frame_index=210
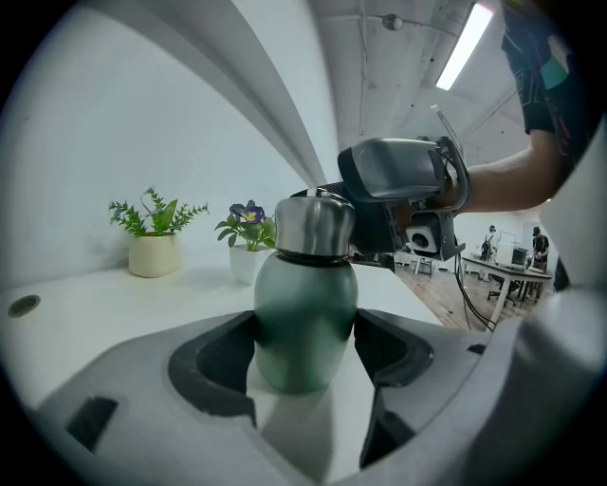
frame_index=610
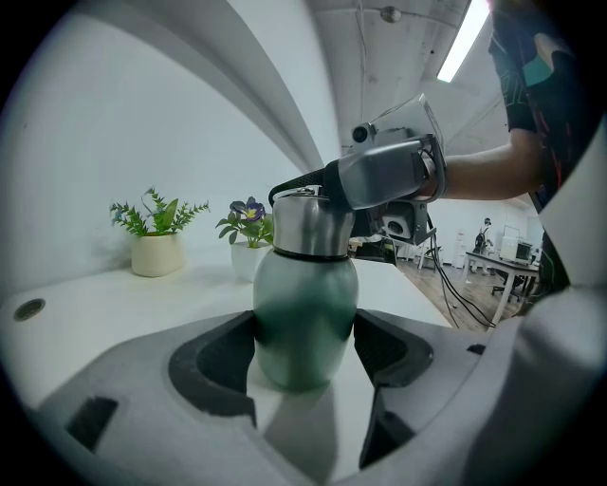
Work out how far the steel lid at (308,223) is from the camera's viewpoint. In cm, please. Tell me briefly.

The steel lid at (308,223) sits about 5.1 centimetres away.

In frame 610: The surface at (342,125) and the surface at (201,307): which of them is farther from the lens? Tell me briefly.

The surface at (342,125) is further away.

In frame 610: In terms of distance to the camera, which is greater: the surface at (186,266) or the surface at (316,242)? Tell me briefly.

The surface at (186,266) is deeper.

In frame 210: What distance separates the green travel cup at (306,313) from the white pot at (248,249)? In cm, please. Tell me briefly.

About 22.0 centimetres, straight-line.

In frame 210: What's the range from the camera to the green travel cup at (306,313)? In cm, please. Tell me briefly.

Looks like 5.3 centimetres.

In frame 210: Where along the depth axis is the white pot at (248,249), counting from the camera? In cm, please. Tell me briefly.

It's roughly 24.9 centimetres from the lens.

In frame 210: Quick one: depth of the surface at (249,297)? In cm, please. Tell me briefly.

Close to 21.1 centimetres.

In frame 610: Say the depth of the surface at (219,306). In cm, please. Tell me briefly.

Close to 17.0 centimetres.

